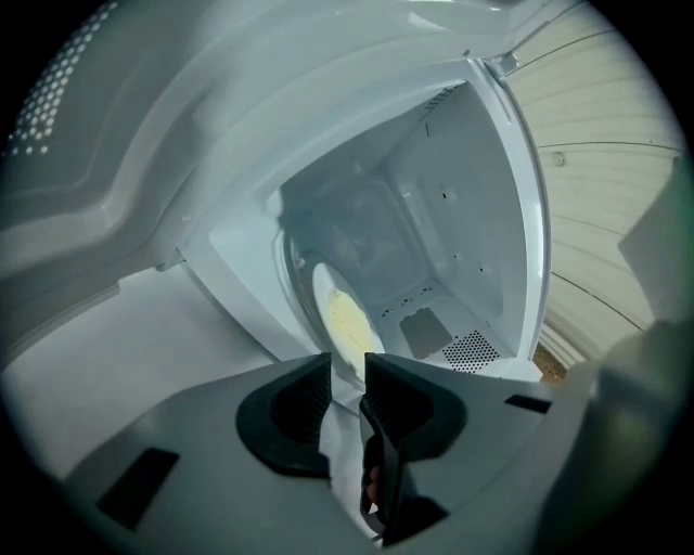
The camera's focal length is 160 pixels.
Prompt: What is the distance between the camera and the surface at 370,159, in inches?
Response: 8.0 inches

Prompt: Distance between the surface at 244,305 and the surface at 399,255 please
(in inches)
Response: 12.5 inches

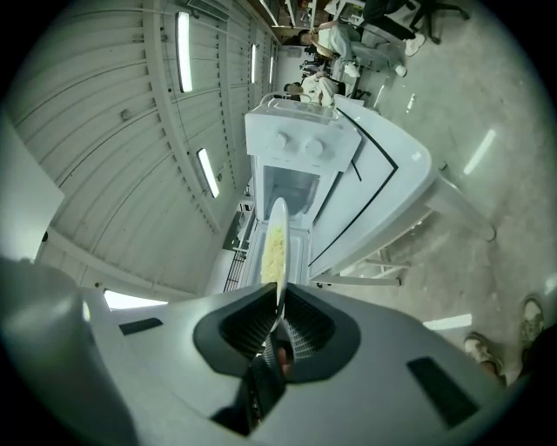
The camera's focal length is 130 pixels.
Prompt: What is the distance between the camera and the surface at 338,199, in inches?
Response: 13.5 inches

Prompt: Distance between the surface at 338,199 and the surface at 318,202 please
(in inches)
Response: 3.4 inches

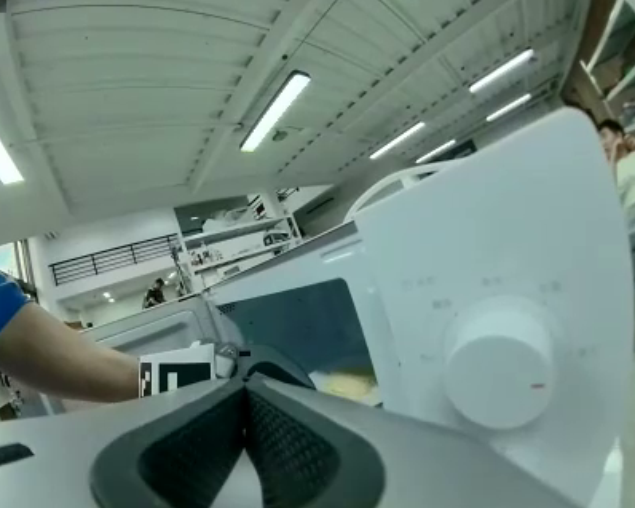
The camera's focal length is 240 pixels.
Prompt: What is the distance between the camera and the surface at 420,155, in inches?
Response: 206.1 inches

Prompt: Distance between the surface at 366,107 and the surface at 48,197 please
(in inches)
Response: 171.7 inches

